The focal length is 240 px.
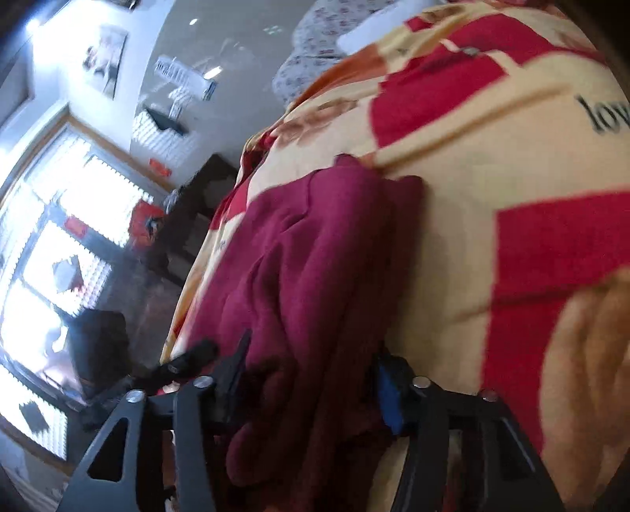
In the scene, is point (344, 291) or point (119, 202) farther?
point (119, 202)

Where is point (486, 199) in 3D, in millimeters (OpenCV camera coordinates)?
(89, -36, 95)

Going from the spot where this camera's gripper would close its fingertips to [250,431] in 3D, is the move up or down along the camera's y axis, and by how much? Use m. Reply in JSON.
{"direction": "down", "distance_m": 0.027}

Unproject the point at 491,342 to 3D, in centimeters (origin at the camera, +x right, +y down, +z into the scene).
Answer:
(7.0, 2.8, 7.1)

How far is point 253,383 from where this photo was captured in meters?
0.087

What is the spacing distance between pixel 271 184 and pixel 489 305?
0.978 feet

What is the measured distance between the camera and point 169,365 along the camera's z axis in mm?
148

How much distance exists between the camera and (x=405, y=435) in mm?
62

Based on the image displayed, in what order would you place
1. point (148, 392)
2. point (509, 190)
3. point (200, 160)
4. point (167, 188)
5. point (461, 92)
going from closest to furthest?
1. point (509, 190)
2. point (461, 92)
3. point (148, 392)
4. point (200, 160)
5. point (167, 188)

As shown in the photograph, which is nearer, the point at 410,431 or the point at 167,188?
the point at 410,431

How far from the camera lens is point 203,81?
105.9cm

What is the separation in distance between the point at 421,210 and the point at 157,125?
2099mm

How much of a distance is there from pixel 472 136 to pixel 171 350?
51.8 cm

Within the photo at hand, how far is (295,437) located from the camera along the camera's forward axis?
80 mm

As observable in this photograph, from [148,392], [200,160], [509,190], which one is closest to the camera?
[509,190]

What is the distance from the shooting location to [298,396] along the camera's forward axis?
0.281 feet

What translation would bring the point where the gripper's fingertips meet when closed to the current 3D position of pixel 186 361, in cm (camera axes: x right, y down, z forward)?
(-9.4, 3.2, 2.5)

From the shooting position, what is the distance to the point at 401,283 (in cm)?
11.5

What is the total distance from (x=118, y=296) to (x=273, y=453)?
93.43 inches

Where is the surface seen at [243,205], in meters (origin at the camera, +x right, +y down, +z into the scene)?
(-0.117, -0.111, 0.397)

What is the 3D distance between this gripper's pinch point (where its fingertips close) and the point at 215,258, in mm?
333

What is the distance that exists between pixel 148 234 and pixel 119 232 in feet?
2.294

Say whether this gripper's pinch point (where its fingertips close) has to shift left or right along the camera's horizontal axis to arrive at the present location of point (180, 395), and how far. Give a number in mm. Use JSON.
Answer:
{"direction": "left", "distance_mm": 46}

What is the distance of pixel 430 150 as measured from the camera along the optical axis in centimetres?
13.1

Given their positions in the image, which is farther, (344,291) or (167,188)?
(167,188)

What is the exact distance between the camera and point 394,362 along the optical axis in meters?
0.088

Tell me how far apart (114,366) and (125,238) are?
7.704 ft
